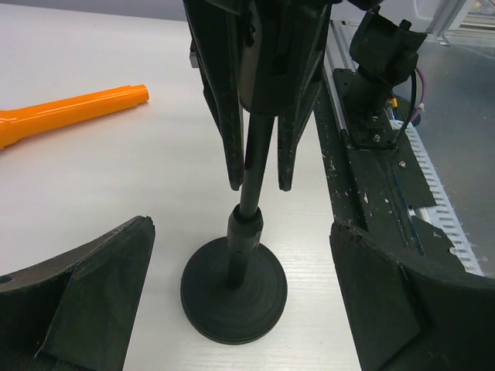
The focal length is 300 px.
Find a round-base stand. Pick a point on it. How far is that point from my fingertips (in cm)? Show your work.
Where the fingertips would meet: at (241, 224), depth ≈ 14.9 cm
Round-base stand: at (230, 316), depth ≈ 28.9 cm
Ahead = object depth − fingertip depth = 28.9 − 14.9 = 14.0 cm
Right of the fingertips ≈ -1.3 cm
Down from the fingertips ≈ 10.5 cm
Total distance = √(ahead² + right² + down²) = √(14.0² + (-1.3)² + 10.5²) = 17.5 cm
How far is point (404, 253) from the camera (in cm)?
9.9
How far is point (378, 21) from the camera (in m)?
0.394
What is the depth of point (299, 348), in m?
0.289
